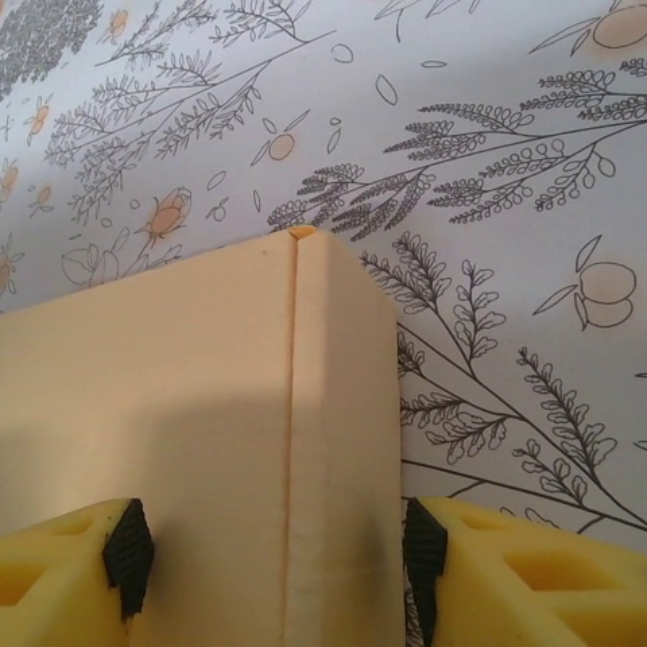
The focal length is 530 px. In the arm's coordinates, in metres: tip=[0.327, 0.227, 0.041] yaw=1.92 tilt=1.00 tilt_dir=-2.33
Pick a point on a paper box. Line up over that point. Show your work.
Paper box: at (217, 387)
Spot straight below the gripper: (277, 523)
Error right in the picture ≈ -0.004 m
Error up in the picture ≈ 0.023 m
Picture right, in the arm's axes = (cos(yaw), sin(yaw)) = (cos(1.92), sin(1.92)) = (-0.342, 0.940)
Picture up, in the arm's axes = (-sin(yaw), cos(yaw)) = (-0.940, -0.342)
Move = error right * picture right + error up * picture up = -0.004 * (-0.342, 0.940) + 0.023 * (-0.940, -0.342) = (-0.020, -0.012) m
Goal = tip + move = (0.327, 0.227) + (-0.020, -0.012) = (0.307, 0.215) m
Distance to move = sqrt((-0.020)^2 + (-0.012)^2) = 0.023 m
Already lined up (within 0.02 m)? 0.023 >= 0.02, so no
